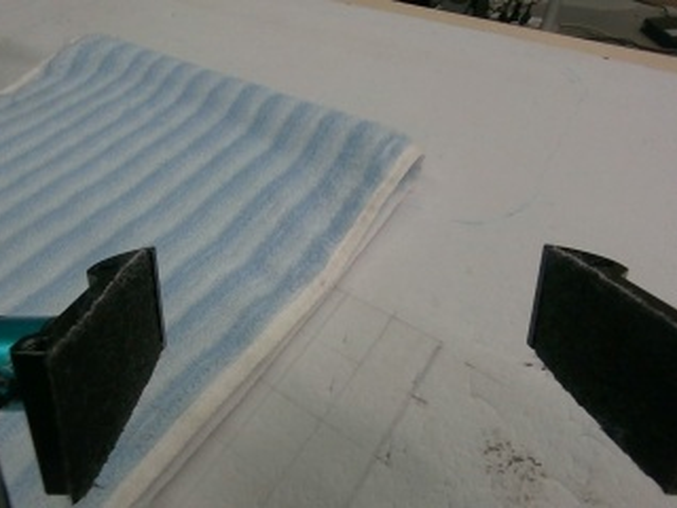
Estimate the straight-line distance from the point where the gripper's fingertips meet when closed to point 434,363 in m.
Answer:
0.069

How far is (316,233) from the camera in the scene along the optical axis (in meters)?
0.205

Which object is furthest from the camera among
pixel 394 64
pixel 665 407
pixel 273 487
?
pixel 394 64

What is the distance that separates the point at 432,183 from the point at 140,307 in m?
0.169

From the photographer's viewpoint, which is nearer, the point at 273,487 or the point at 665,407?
the point at 665,407

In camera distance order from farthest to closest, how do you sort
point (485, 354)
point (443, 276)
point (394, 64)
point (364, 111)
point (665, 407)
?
point (394, 64)
point (364, 111)
point (443, 276)
point (485, 354)
point (665, 407)

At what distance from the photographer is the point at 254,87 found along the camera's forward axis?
0.279 meters

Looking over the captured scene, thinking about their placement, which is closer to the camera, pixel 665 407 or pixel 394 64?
pixel 665 407

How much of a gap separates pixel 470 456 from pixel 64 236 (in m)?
0.188

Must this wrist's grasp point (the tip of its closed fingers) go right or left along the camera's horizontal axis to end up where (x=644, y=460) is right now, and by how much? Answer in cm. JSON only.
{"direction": "right", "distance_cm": 4.9}

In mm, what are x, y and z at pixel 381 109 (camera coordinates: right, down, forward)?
(25, -86, 274)

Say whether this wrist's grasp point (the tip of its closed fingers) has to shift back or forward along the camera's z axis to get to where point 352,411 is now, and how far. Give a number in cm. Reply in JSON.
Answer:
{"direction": "forward", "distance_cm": 3.8}

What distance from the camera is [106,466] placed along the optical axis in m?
0.135

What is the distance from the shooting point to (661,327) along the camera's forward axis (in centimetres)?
7.2

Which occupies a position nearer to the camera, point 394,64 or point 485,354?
point 485,354

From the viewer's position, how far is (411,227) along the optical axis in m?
0.208

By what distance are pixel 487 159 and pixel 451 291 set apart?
3.58 inches

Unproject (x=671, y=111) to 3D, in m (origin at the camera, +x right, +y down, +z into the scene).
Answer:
(0.186, -0.080, 0.275)

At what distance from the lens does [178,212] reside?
21.2 cm

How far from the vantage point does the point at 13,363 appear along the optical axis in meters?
0.059

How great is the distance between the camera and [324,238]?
20.3 cm

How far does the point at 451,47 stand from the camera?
330mm

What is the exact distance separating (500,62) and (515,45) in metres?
0.030

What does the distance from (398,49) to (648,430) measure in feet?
1.000

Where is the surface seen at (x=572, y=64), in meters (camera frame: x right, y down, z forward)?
(0.152, -0.124, 0.313)

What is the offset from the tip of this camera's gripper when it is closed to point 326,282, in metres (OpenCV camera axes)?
(-0.004, 0.005, 0.073)

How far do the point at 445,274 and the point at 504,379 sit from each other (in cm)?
4.8
